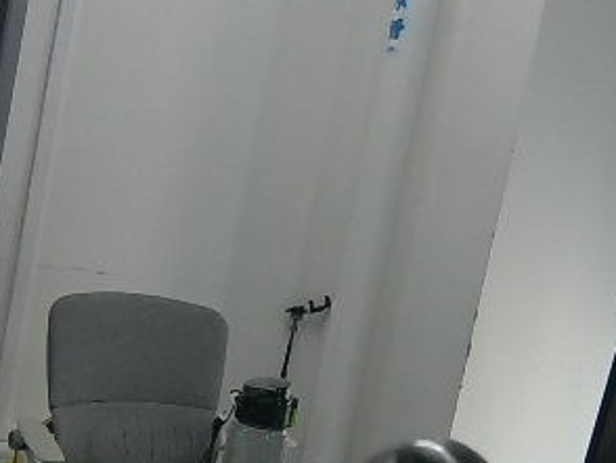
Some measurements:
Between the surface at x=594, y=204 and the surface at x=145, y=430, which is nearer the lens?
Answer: Comparing the surface at x=145, y=430 and the surface at x=594, y=204, the smaller distance from the camera belongs to the surface at x=145, y=430.
